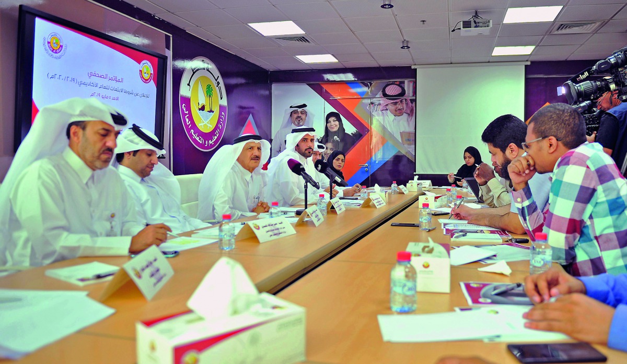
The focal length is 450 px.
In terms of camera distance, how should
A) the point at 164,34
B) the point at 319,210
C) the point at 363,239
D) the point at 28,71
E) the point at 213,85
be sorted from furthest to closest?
the point at 213,85 > the point at 164,34 > the point at 28,71 > the point at 319,210 > the point at 363,239

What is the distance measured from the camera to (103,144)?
7.68ft

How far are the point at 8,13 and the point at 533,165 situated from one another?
13.0 ft

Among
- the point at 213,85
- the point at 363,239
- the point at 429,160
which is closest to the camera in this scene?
the point at 363,239

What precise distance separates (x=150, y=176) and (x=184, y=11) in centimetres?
229

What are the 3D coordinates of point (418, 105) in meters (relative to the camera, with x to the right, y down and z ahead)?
(1.87, -1.37, 7.96)

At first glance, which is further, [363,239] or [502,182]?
[502,182]

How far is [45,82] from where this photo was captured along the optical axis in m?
3.83

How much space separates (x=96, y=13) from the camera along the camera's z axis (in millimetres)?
4391

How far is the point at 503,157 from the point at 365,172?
5.38 meters

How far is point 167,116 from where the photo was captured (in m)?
5.62

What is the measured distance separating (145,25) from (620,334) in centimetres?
534

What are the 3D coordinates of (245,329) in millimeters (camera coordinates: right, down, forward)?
(-120, 262, 797)

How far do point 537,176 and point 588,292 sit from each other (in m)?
1.29

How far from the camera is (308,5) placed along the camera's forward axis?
4816 millimetres

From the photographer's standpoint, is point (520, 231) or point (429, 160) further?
point (429, 160)

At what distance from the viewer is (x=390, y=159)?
8.19m

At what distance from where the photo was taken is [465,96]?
7.76 meters

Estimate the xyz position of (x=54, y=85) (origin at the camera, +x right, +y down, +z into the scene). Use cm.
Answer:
(-225, -84, 389)

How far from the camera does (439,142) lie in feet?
26.0

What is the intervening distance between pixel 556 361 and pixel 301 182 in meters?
4.55

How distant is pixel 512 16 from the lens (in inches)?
204
